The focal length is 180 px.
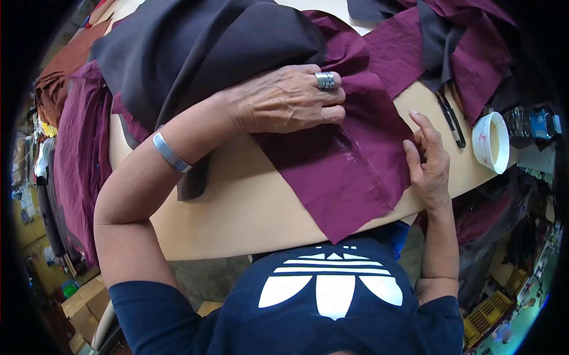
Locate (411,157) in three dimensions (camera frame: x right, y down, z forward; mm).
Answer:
(148, -35, 186)

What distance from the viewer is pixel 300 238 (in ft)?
0.802

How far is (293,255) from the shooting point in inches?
8.95

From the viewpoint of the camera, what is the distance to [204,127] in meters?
0.139

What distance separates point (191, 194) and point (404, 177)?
0.294 m

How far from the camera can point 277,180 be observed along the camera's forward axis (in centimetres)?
22.4

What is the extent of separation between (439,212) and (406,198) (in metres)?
0.055

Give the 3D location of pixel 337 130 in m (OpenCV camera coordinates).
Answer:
(0.054, -0.065, 0.203)

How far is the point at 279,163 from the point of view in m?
0.219

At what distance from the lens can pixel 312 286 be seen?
0.182m

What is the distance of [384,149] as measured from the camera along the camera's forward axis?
0.203 meters

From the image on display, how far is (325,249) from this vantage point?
23.6 centimetres

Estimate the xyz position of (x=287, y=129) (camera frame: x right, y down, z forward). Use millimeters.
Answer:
(-4, -55, 170)

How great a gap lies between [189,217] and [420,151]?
0.331 m

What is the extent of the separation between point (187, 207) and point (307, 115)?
0.206m

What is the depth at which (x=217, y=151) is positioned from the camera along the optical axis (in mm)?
209
